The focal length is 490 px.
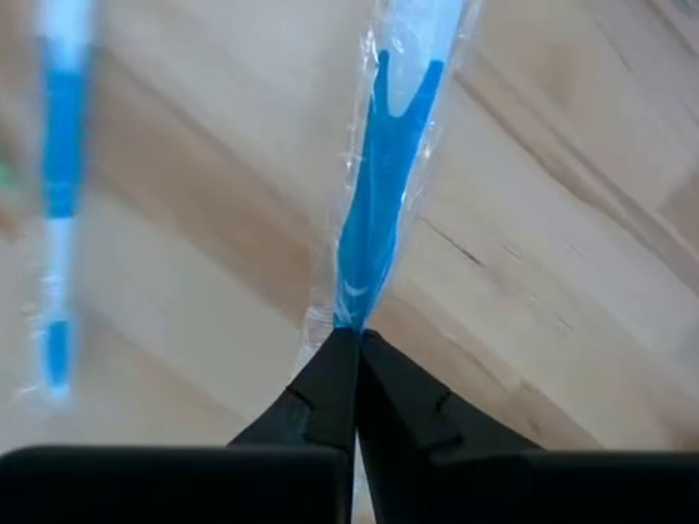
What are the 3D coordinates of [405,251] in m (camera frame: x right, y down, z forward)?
(0.021, -0.004, 0.191)

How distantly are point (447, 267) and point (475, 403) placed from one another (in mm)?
59

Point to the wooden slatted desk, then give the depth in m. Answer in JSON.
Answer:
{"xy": [578, 220], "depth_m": 0.200}

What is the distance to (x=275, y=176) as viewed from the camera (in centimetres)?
17.8

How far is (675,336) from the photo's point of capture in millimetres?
216

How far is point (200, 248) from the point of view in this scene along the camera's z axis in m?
0.18

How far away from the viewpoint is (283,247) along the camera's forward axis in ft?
0.60

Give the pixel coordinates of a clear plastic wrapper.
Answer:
(384,175)

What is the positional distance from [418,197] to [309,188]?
42mm

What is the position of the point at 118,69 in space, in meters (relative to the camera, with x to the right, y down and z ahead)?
(-0.081, -0.068, 0.164)

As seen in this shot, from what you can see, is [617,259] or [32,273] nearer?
[32,273]

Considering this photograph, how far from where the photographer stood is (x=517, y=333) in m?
0.20

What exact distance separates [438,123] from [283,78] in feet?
0.20

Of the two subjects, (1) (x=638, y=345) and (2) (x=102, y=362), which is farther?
(1) (x=638, y=345)

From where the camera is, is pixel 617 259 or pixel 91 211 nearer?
pixel 91 211

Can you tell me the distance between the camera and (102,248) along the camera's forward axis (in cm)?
17.2

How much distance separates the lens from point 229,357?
0.19 m

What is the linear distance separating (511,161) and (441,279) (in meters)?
0.05

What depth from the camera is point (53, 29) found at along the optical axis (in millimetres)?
157
